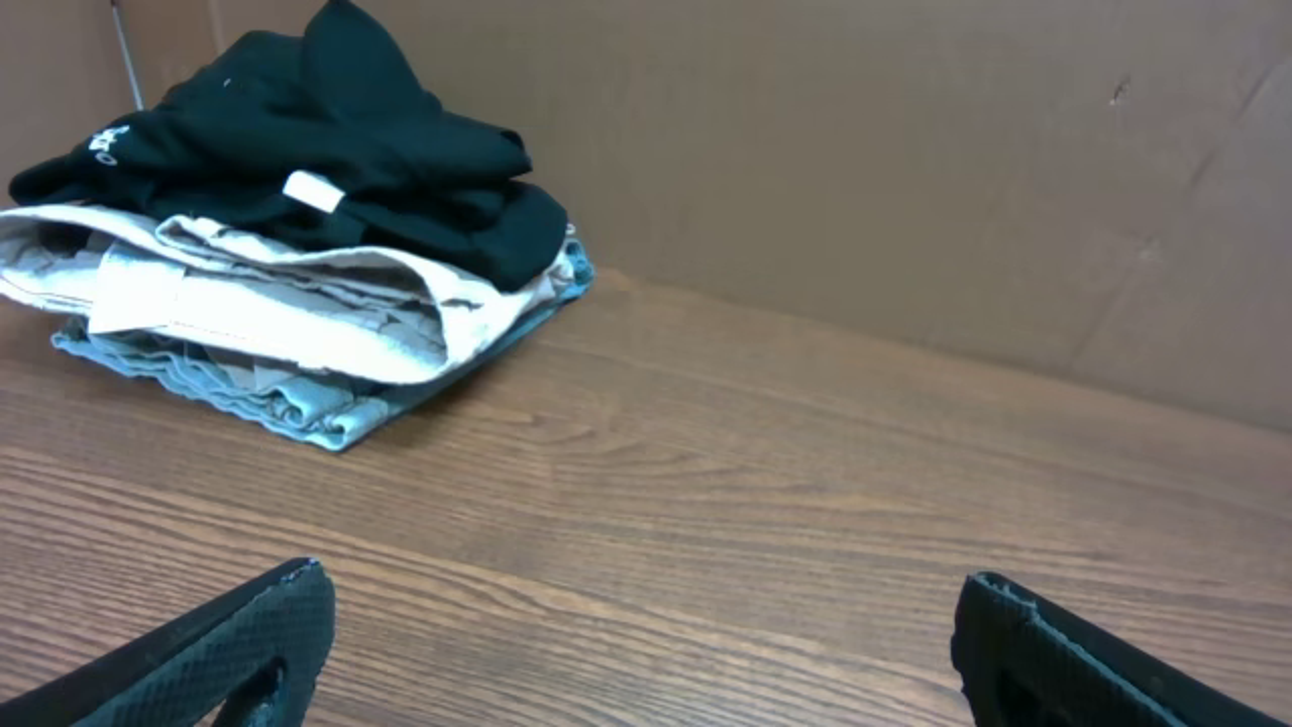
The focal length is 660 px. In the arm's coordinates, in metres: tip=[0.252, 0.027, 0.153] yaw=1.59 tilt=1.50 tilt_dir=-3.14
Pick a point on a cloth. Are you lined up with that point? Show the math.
Cloth: pixel (326, 410)
Where the gripper would land if lowered vertically: below the picture
Error right in the picture ≈ -0.138 m
Error up in the picture ≈ 0.215 m
Picture right, in the arm's axes = (cos(yaw), sin(yaw)) = (cos(1.59), sin(1.59)) = (-0.019, 1.000)
Picture up, in the arm's axes = (-sin(yaw), cos(yaw)) = (-1.000, -0.019)
Move = error right × picture right + error up × picture up = -0.138 × (-0.019, 1.000) + 0.215 × (-1.000, -0.019) = (-0.212, -0.142) m
Target = tip + move = (0.252, 0.027) + (-0.212, -0.142) = (0.040, -0.115) m
Length of the move = √((-0.212)² + (-0.142)²) = 0.255 m
Lined up (within 0.02 m)? 0.255 ≥ 0.02, so no
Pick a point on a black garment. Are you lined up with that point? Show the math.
Black garment: pixel (311, 101)
Where the gripper would land if lowered vertically: below the picture
Error right in the picture ≈ -0.193 m
Error up in the picture ≈ 0.332 m
Picture right, in the arm's axes = (cos(yaw), sin(yaw)) = (cos(1.59), sin(1.59)) = (-0.019, 1.000)
Picture up, in the arm's axes = (-sin(yaw), cos(yaw)) = (-1.000, -0.019)
Move = error right × picture right + error up × picture up = -0.193 × (-0.019, 1.000) + 0.332 × (-1.000, -0.019) = (-0.328, -0.199) m
Target = tip + move = (0.252, 0.027) + (-0.328, -0.199) = (-0.076, -0.172) m
Length of the move = √((-0.328)² + (-0.199)²) = 0.384 m
Lined up (within 0.02 m)? 0.384 ≥ 0.02, so no
